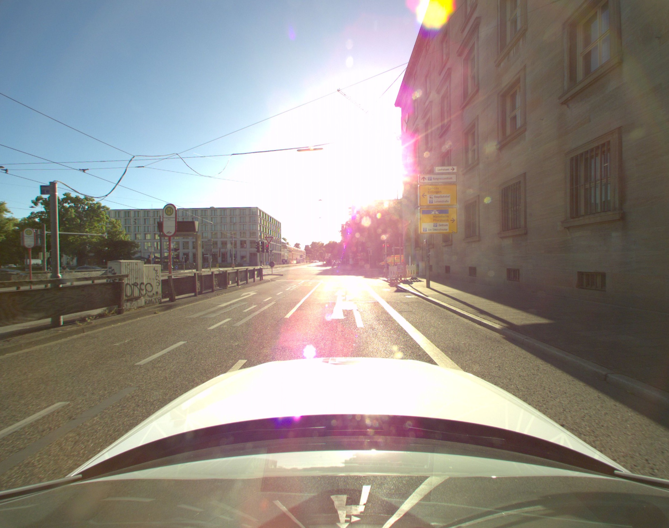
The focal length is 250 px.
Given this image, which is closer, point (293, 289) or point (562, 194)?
point (562, 194)

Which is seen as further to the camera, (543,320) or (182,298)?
(182,298)

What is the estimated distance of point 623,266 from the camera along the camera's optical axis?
260 inches

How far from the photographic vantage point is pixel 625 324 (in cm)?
507

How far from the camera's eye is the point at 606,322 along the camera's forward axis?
529 cm

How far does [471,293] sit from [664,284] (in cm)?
513

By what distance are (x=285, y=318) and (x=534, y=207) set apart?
10043 millimetres

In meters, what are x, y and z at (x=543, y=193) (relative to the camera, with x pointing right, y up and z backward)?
(7.49, 2.51, -9.18)

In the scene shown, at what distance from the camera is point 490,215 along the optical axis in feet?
40.8

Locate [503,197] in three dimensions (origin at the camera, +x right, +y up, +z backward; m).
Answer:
(7.47, 2.92, -11.38)

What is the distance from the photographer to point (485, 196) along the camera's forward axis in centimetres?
1283

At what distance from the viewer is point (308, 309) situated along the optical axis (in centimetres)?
796

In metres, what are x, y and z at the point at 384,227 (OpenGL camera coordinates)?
(10.88, 8.48, -60.30)

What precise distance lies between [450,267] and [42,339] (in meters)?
18.3

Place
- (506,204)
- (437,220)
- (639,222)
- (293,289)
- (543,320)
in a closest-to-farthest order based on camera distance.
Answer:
1. (543,320)
2. (639,222)
3. (506,204)
4. (437,220)
5. (293,289)

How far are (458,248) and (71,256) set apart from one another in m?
78.1

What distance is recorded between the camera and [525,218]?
1006 centimetres

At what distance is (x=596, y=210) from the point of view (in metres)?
7.50

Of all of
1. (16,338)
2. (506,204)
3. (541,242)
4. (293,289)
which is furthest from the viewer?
(293,289)

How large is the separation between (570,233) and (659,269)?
2.52 metres

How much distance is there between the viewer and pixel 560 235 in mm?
8485

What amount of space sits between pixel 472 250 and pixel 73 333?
15995mm

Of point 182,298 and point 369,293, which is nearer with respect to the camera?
point 182,298
